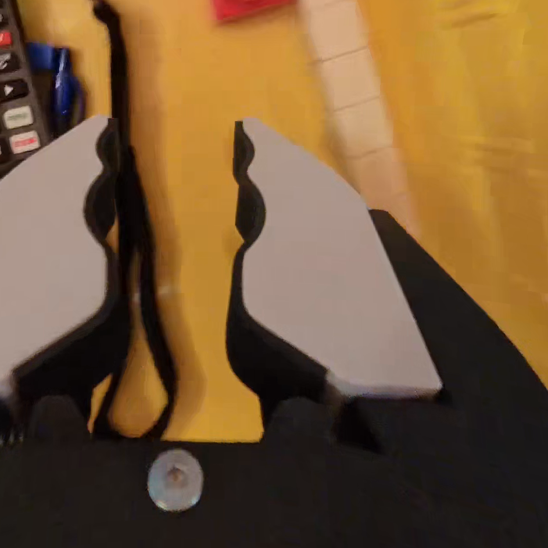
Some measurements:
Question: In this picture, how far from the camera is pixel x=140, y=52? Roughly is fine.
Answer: approx. 18 centimetres

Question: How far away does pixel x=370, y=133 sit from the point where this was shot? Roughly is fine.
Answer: approx. 19 centimetres

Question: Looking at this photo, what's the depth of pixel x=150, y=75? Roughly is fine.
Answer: approx. 18 centimetres

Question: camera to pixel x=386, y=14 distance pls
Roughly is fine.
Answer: approx. 18 centimetres

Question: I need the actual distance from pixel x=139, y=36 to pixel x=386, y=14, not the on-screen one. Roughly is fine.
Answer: approx. 10 centimetres

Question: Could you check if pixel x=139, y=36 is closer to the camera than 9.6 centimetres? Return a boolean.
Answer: false

